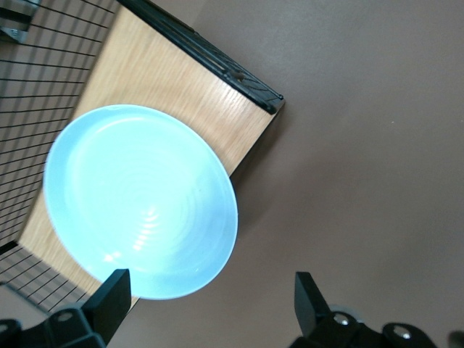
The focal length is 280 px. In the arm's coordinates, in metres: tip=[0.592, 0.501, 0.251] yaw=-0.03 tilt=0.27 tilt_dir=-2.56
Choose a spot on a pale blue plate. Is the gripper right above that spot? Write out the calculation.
Pale blue plate: at (137, 200)
Where the gripper would land: (263, 169)
Offset right in the picture ≈ -0.102 m
Offset up in the picture ≈ 0.008 m (measured parallel to the ground, though from here the point appears below the landing spot)
Picture right, in the arm's axes = (cos(yaw), sin(yaw)) = (cos(-0.03), sin(-0.03)) = (1.000, -0.030)
Picture up, in the arm's axes = (-sin(yaw), cos(yaw)) = (0.030, 1.000)
Move = offset right × picture right + offset up × picture up = -0.102 × (1.000, -0.030) + 0.008 × (0.030, 1.000) = (-0.102, 0.011) m
New position = tip + move = (0.592, 0.501) + (-0.102, 0.011) = (0.490, 0.512) m
Distance to move = √((-0.102)² + 0.011²) = 0.103 m
Lined up (within 0.02 m)? 0.103 ≥ 0.02, so no
